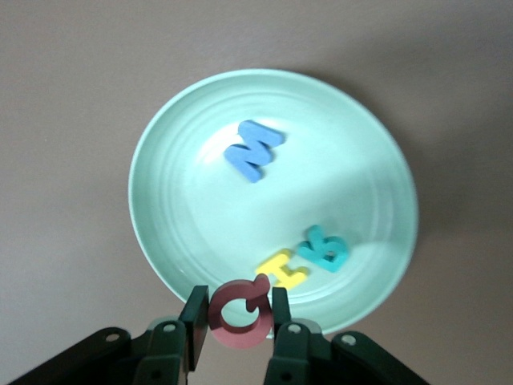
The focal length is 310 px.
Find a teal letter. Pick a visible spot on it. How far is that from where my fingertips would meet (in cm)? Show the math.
Where the fingertips would meet: pixel (239, 313), depth: about 16.4 cm
Teal letter: pixel (324, 249), depth: about 22.7 cm
Forward = object depth - fingertip depth = 22.7 - 16.4 = 6.3 cm
Right of the fingertips: about 5.8 cm
Down from the fingertips: about -2.3 cm
Distance = sqrt(forward^2 + right^2 + down^2) = sqrt(6.3^2 + 5.8^2 + (-2.3)^2) = 8.9 cm
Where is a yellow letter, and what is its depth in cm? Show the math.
Position in the image: (282, 269)
Opposite edges: (269, 257), (296, 285)
Span in the image = sqrt((296 - 269)^2 + (285 - 257)^2) = 39 px
Physical span: about 3.0 cm
Distance = focal length * physical span / span in the image = 310 * 3.0 / 39 = 23.8 cm
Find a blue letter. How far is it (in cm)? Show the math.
Position in the image: (253, 149)
Opposite edges: (238, 171), (266, 126)
Span in the image = sqrt((266 - 238)^2 + (171 - 126)^2) = 53 px
Physical span: about 3.8 cm
Distance = focal length * physical span / span in the image = 310 * 3.8 / 53 = 22.2 cm
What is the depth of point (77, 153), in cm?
26.1
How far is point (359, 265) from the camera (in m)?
0.226
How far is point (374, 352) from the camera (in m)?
0.102
